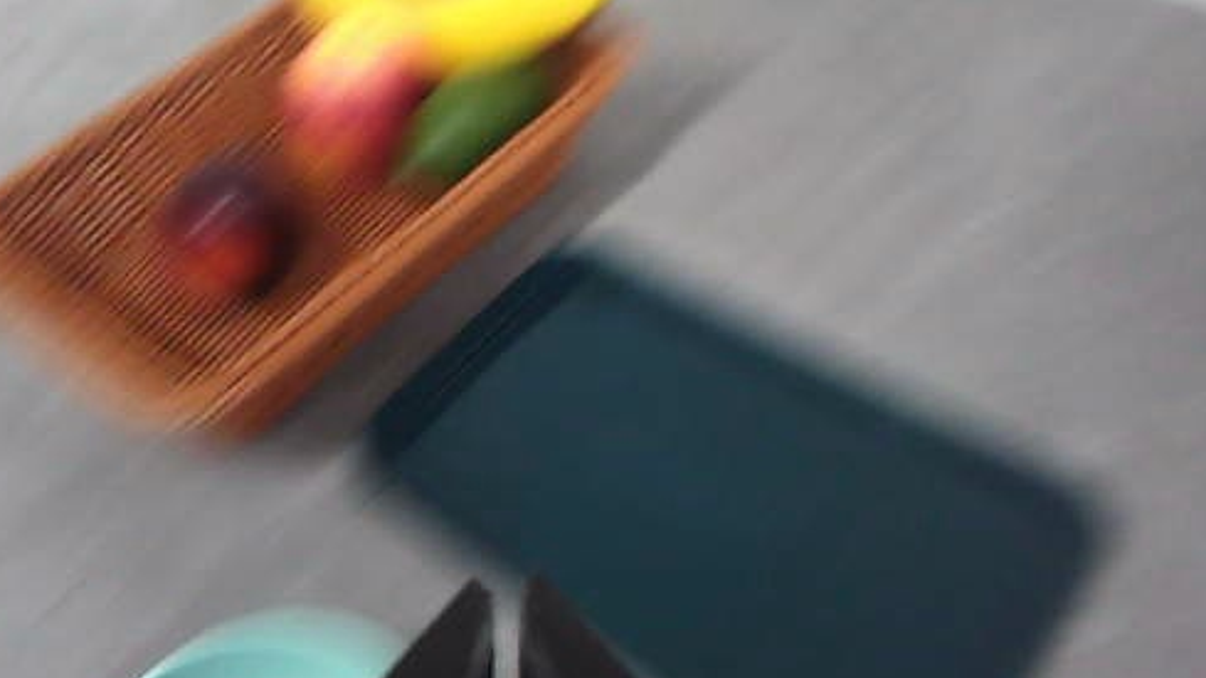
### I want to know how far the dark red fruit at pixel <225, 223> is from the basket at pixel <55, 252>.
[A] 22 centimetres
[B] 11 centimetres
[B] 11 centimetres

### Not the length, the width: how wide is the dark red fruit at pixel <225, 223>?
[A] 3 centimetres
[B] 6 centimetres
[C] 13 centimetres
[B] 6 centimetres

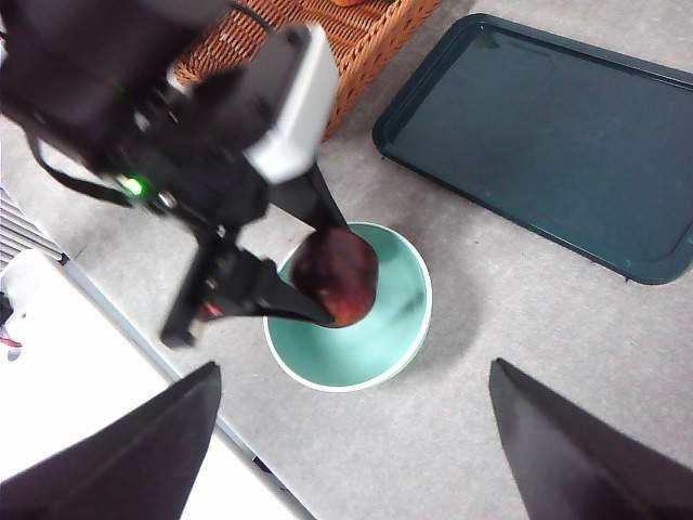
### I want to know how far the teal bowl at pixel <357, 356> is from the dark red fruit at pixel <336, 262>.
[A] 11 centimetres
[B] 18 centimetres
[A] 11 centimetres

